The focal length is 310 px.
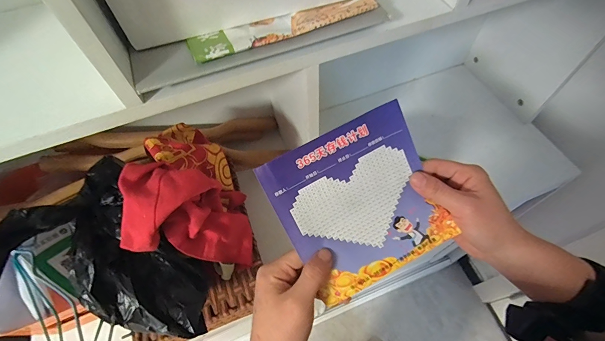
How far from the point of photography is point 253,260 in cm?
47.0

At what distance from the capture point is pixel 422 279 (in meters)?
1.30

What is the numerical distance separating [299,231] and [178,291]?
0.20 m

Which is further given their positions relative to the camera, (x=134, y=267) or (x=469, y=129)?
(x=469, y=129)

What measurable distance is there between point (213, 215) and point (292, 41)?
0.25m

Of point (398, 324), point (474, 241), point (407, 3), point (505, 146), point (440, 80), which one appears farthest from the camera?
point (398, 324)

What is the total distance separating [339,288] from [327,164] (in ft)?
0.38

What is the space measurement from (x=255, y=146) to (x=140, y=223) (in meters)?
0.45

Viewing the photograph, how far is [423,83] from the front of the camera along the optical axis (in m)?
0.81

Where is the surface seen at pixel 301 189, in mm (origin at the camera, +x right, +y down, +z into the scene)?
(-1, 17, 281)

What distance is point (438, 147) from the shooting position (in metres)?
0.75

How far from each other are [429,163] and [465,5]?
19.1cm

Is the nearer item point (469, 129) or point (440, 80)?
point (469, 129)

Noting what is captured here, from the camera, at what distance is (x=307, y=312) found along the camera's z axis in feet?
0.84

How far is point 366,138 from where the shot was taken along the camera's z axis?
0.937 feet

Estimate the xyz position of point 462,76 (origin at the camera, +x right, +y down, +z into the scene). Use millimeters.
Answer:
(425, -248, 819)

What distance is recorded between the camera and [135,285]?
0.36 m

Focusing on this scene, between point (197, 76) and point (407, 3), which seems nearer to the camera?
point (197, 76)

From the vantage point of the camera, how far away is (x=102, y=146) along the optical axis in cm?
55.4

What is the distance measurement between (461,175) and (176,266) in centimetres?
34.0

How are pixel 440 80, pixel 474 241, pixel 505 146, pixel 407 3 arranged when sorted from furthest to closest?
pixel 440 80
pixel 505 146
pixel 407 3
pixel 474 241

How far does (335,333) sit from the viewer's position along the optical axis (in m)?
1.22

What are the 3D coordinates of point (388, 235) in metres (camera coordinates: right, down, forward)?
(0.082, 0.062, 0.296)
